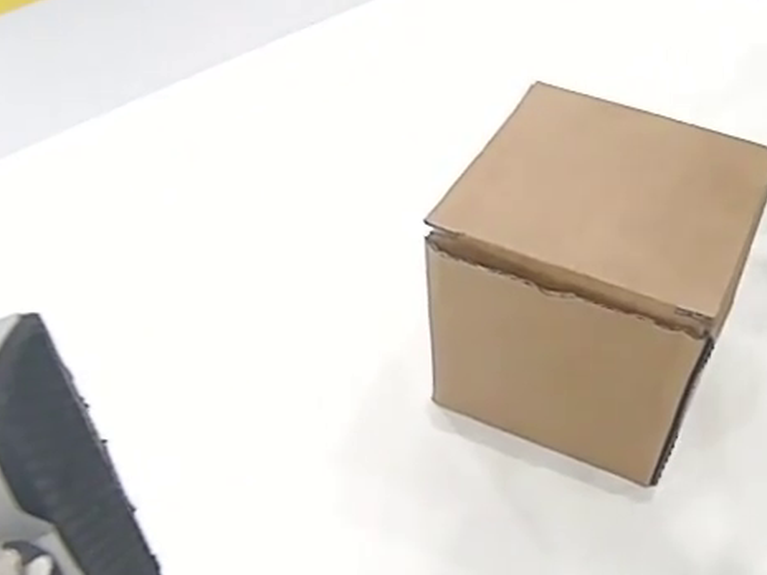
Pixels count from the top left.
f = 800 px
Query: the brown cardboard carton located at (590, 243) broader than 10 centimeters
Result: No.
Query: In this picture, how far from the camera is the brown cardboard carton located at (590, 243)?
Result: 21.0 centimeters.
